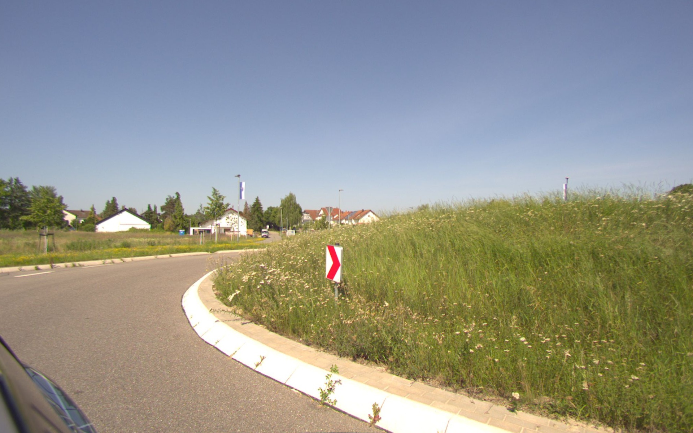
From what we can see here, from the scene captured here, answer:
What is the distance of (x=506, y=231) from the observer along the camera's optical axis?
6.29 meters

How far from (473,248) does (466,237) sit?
0.64 feet

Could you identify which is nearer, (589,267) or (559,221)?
(589,267)

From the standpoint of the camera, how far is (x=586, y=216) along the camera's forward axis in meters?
6.52

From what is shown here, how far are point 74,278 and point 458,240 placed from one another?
1196 centimetres

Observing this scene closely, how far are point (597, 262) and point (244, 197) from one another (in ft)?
98.5

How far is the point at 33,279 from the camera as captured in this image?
37.8ft

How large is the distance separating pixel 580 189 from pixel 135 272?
581 inches

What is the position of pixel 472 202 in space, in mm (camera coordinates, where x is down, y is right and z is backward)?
(-359, 3943, -10803)

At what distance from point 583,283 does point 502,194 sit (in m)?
6.46

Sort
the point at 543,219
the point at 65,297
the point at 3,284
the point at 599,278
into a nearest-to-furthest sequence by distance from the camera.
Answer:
the point at 599,278, the point at 543,219, the point at 65,297, the point at 3,284

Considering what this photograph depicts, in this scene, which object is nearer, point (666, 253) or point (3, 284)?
point (666, 253)

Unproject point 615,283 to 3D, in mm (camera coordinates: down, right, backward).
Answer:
(653, 2716, -3565)

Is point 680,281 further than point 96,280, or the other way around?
point 96,280

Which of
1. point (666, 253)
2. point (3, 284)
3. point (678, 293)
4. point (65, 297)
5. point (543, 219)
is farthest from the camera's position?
point (3, 284)

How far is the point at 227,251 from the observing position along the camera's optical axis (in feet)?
81.2

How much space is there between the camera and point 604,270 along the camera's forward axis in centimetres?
425

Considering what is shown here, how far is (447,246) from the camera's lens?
5.75m

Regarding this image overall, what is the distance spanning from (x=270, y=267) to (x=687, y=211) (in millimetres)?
8339

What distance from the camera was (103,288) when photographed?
937 centimetres

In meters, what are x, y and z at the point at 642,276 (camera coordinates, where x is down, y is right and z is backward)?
(0.71, 3.56, -4.26)

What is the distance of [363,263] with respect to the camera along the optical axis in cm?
667

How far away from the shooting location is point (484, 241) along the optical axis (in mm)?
5849
